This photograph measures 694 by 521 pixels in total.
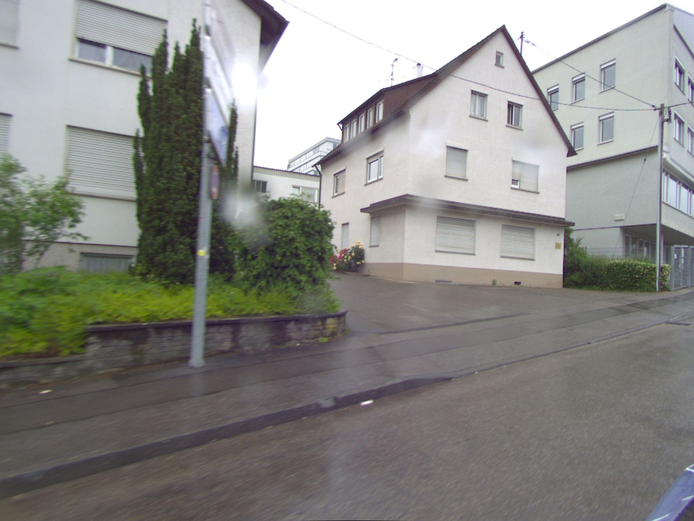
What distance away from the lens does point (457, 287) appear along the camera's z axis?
52.2 ft

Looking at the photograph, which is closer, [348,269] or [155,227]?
[155,227]

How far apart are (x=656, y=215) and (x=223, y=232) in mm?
24389

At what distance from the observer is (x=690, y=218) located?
27990 millimetres

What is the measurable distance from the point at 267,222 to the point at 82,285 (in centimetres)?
285

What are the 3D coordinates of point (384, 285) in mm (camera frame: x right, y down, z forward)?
(1319, 869, 15208)

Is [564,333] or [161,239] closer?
[161,239]

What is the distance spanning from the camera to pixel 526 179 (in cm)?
2067

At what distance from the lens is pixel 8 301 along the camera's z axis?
4.88m

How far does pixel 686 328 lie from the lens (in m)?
9.67

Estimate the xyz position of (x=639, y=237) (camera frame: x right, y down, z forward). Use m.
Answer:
(18.92, -1.43, 27.46)

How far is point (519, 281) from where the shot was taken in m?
20.6

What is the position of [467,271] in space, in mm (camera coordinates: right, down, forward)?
(5385, 463, 19079)

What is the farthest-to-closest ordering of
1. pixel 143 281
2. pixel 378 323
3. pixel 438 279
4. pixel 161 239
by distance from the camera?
pixel 438 279
pixel 378 323
pixel 161 239
pixel 143 281

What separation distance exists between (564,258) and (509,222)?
157 inches

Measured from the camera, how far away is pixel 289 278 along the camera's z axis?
7.24m

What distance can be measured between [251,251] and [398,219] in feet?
37.7

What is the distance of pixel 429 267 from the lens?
718 inches

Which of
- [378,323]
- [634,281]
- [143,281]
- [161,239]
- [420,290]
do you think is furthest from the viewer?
[634,281]

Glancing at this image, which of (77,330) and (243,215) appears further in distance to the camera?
(243,215)

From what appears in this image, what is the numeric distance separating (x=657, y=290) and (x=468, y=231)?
917cm

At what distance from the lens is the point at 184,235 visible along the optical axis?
8463mm

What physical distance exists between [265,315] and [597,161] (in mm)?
27015
